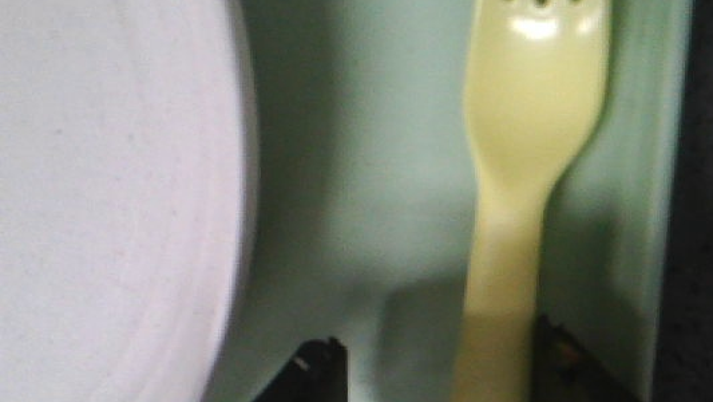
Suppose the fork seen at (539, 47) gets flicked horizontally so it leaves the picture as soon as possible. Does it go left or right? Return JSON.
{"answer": "right"}

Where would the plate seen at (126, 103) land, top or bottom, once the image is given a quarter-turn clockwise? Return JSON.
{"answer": "top"}

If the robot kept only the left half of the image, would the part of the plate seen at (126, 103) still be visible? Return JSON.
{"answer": "yes"}

